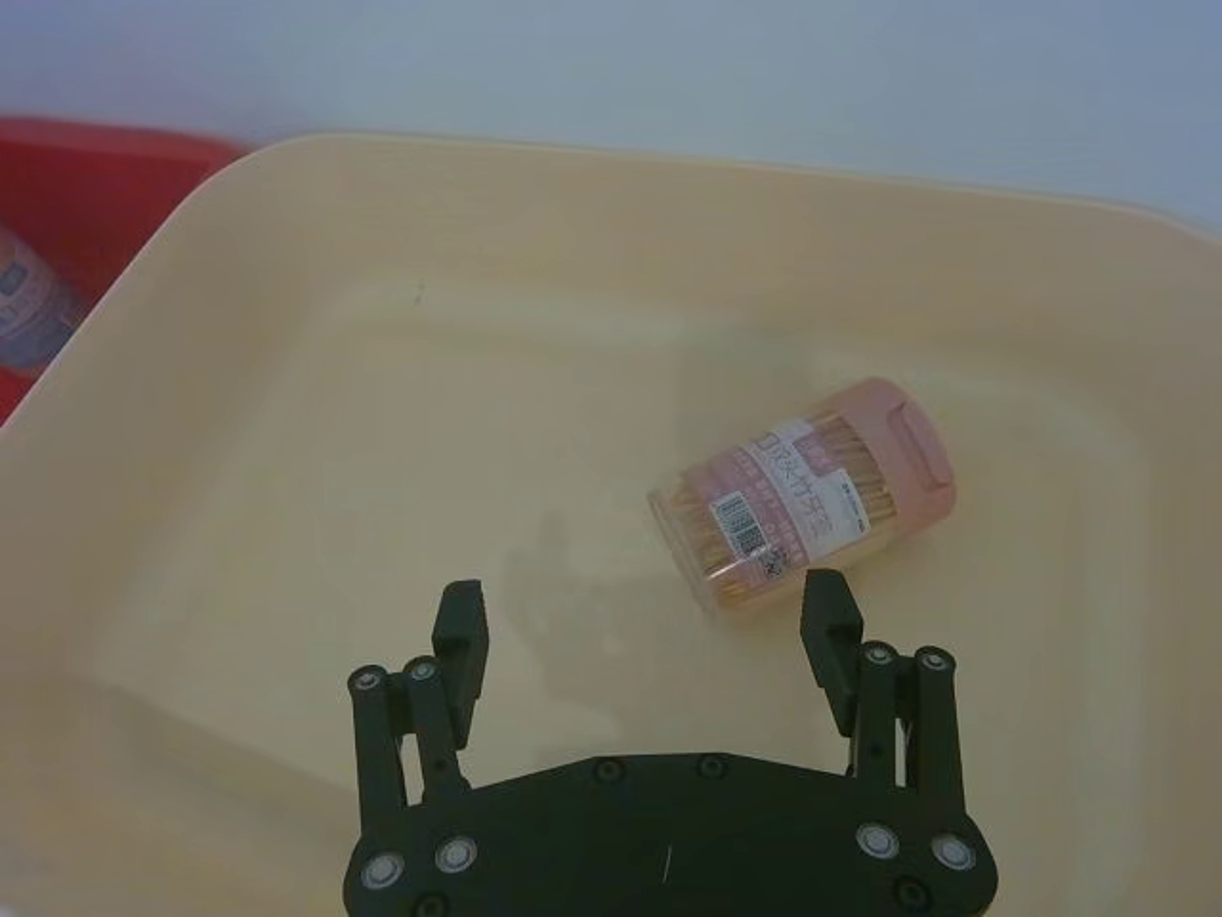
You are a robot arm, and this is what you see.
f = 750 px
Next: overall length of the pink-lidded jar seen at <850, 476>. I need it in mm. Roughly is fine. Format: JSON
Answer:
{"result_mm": 85}
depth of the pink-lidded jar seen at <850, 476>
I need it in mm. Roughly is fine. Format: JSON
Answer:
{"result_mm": 220}
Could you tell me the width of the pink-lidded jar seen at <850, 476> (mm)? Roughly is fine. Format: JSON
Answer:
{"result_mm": 46}
